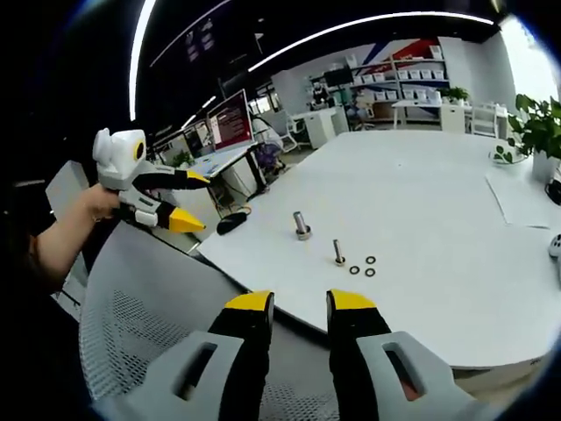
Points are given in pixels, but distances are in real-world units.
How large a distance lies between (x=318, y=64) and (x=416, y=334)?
647.9cm

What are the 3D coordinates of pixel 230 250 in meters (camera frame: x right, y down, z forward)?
(-0.173, 0.110, 0.476)

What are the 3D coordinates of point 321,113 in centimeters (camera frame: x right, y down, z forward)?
(56.1, -194.5, 333.5)

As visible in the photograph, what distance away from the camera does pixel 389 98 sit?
3953mm

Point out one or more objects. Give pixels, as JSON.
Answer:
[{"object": "mesh chair", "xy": [149, 324]}]

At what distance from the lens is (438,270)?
231mm

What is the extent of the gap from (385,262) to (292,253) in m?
0.20

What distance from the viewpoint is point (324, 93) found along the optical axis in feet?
13.63

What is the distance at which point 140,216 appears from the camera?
172 mm

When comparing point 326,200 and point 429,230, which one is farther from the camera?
point 326,200

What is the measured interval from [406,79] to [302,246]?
5507 millimetres

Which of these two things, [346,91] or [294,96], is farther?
[294,96]

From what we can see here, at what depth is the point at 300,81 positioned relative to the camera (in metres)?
4.93

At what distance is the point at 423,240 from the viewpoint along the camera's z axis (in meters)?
0.29

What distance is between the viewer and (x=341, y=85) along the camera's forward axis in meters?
3.46

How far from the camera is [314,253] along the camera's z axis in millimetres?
378

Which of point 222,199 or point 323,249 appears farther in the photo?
point 222,199

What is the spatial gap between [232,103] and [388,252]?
2.688 ft
